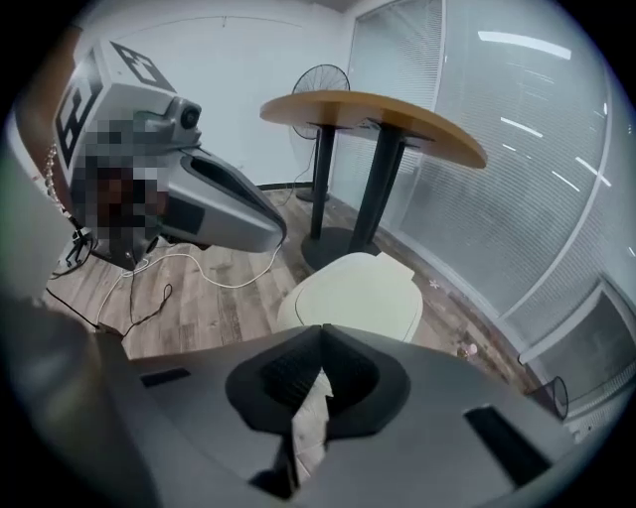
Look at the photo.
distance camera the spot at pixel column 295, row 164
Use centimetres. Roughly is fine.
175 cm
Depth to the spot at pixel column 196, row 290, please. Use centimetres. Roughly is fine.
65 cm
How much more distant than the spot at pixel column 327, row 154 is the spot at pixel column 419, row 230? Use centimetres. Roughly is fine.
32 cm
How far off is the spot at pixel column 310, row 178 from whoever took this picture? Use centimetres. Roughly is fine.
197 cm
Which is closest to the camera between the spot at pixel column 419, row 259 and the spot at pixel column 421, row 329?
The spot at pixel column 421, row 329
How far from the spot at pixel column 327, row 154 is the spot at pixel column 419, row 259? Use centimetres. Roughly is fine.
101 cm
